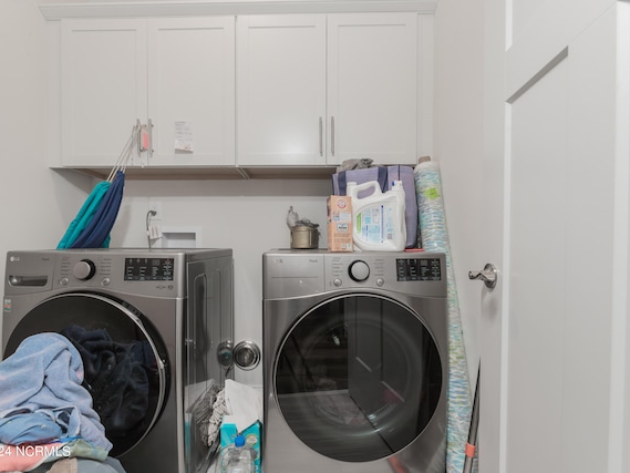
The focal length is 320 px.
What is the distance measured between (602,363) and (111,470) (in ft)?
3.77

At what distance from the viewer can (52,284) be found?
117 centimetres

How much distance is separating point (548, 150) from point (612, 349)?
0.37 metres

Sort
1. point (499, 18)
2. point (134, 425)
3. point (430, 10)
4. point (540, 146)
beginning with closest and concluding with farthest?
point (540, 146), point (499, 18), point (134, 425), point (430, 10)

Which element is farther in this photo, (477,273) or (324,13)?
(324,13)

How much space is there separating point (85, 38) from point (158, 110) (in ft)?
1.63

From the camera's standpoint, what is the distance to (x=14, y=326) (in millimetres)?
1165

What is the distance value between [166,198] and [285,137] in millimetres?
828

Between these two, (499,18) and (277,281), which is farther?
(277,281)

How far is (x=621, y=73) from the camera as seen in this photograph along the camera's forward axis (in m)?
0.44

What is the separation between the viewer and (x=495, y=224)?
31.4 inches

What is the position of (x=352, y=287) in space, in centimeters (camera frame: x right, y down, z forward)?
(14, 19, 117)

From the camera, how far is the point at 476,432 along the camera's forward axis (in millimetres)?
1003

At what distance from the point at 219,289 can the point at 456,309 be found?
1.07m

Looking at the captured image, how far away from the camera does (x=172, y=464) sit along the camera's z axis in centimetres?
112

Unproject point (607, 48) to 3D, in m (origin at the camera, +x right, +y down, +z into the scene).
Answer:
(0.44, -0.28, 0.46)

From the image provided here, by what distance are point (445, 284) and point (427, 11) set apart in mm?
1302

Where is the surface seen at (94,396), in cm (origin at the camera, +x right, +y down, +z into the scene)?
(-73, 53, 107)

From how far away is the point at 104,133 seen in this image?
1562 mm

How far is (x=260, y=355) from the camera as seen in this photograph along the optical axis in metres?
1.78

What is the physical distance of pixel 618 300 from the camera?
449mm

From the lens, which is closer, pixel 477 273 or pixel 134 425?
pixel 477 273

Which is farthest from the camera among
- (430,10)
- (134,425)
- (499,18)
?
(430,10)
